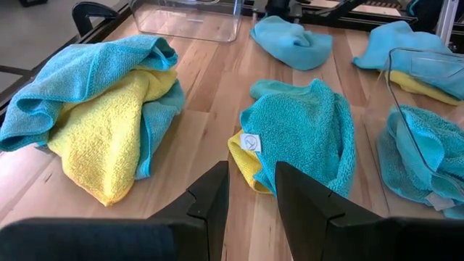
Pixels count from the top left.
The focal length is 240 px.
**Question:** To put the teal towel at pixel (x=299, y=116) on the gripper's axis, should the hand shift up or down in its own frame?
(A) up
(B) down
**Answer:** (B) down

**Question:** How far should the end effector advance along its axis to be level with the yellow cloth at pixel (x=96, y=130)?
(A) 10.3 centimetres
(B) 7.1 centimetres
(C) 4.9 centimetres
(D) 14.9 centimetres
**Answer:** (D) 14.9 centimetres

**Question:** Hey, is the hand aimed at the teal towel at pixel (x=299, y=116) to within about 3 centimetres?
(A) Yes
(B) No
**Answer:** (B) No

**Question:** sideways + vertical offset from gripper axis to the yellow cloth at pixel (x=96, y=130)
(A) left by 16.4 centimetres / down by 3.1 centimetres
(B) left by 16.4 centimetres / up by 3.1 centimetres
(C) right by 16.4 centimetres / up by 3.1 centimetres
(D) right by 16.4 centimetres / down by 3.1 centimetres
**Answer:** (A) left by 16.4 centimetres / down by 3.1 centimetres

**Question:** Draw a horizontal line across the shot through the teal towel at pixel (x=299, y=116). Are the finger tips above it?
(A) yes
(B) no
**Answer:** (B) no

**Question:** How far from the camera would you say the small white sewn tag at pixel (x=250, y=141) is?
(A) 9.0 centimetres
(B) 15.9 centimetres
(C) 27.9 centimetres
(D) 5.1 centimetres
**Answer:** (C) 27.9 centimetres

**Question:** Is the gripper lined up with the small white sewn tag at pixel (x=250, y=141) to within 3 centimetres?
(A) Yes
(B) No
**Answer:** (B) No

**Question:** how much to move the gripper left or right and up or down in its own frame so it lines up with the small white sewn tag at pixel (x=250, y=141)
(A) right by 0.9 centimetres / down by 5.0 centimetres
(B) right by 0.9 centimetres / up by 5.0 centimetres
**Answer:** (A) right by 0.9 centimetres / down by 5.0 centimetres

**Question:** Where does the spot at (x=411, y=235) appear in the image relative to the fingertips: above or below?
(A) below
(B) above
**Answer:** (A) below

